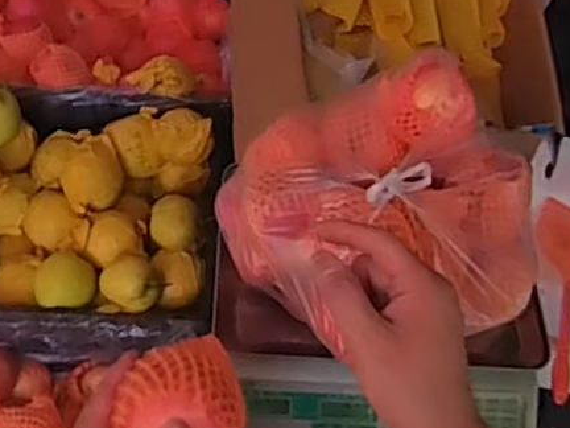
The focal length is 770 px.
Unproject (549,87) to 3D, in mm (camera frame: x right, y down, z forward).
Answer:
(331, -163, 1007)

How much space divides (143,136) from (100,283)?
0.721 ft

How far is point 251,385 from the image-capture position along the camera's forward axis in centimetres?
81.9

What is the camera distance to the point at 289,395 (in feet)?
2.68

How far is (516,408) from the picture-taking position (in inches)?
33.11

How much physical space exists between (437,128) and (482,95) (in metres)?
0.44

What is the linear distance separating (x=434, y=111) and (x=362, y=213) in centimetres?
12.6

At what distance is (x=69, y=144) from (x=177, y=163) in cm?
17.6

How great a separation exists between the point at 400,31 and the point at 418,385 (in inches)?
25.96

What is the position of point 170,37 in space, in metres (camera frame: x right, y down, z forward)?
(-0.208, -0.317, 1.352)

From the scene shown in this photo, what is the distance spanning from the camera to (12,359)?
1020 millimetres

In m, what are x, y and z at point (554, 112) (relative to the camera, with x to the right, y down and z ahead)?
(0.332, -0.129, 0.993)

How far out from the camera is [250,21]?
1003 millimetres

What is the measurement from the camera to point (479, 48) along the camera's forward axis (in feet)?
3.58

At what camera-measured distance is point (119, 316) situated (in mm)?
1006

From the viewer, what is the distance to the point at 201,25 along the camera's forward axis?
133.9 cm

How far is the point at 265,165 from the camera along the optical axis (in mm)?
720
